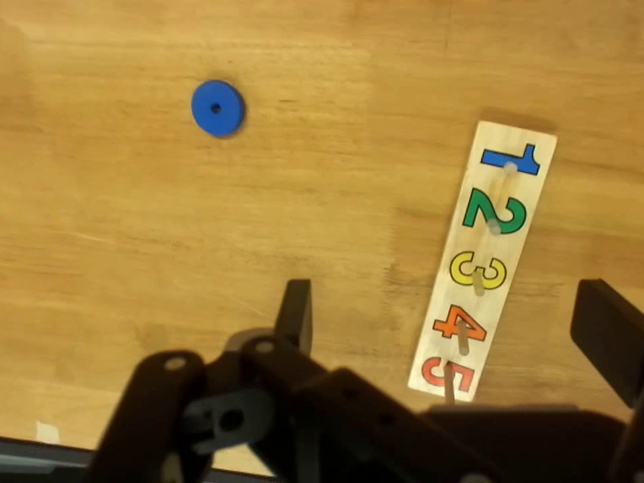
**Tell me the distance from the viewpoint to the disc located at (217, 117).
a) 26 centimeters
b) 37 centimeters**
b

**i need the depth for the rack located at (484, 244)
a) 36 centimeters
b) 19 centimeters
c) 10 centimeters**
a

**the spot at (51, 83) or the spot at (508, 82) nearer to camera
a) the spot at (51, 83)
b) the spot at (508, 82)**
b

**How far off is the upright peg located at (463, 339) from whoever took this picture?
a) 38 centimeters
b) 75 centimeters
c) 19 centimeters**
a

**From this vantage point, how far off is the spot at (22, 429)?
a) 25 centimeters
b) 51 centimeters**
b

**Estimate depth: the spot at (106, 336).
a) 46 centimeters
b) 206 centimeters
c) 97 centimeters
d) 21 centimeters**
a

